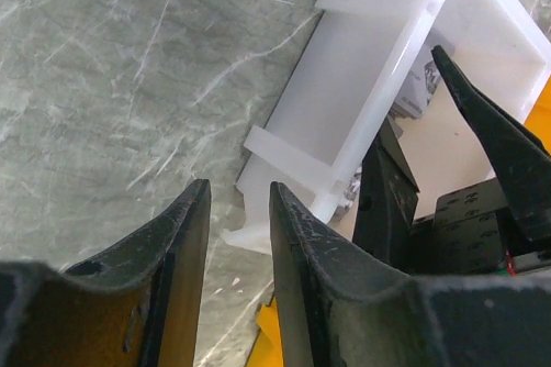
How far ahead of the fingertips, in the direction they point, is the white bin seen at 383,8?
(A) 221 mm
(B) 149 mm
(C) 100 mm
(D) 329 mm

(C)

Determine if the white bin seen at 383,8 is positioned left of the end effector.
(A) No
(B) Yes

(A)

